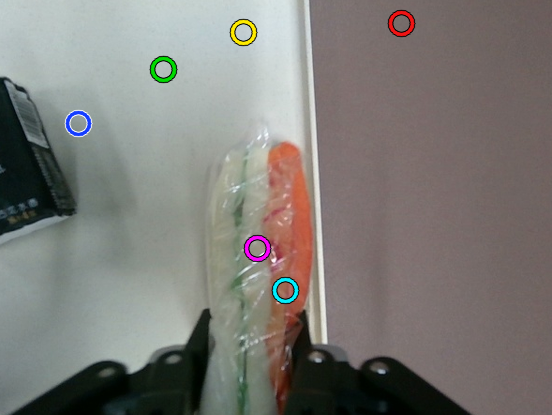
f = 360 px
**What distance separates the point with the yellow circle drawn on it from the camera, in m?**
0.215 m

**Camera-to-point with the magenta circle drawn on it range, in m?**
0.145 m

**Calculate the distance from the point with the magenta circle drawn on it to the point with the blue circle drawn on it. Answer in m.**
0.134 m

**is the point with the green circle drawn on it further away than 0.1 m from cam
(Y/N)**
Y

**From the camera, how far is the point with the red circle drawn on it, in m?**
0.231 m

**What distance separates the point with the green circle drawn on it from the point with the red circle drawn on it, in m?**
0.154 m

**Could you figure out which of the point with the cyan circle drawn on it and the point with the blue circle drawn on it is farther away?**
the point with the blue circle drawn on it

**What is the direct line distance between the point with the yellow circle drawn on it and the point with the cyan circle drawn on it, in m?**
0.158 m

